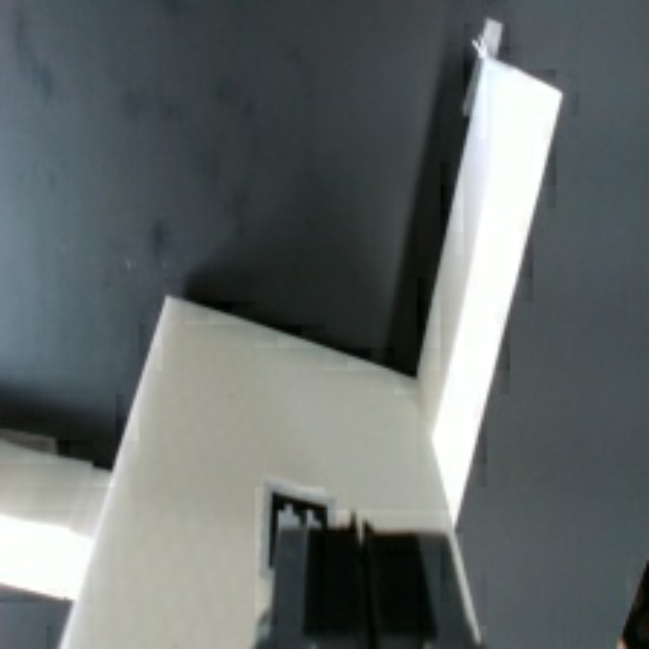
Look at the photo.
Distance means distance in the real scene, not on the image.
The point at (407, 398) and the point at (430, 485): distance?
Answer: Measured in 3D, the distance from the point at (407, 398) to the point at (430, 485) is 3.7 cm.
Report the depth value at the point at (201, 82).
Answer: The point at (201, 82) appears at a camera distance of 19.1 cm.
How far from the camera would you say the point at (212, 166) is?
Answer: The range from the camera to the point at (212, 166) is 19.9 cm.
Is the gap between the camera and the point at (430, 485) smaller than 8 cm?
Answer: no
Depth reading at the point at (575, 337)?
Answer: In camera coordinates, the point at (575, 337) has a depth of 23.4 cm.
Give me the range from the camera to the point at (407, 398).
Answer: The distance between the lens and the point at (407, 398) is 21.5 cm.
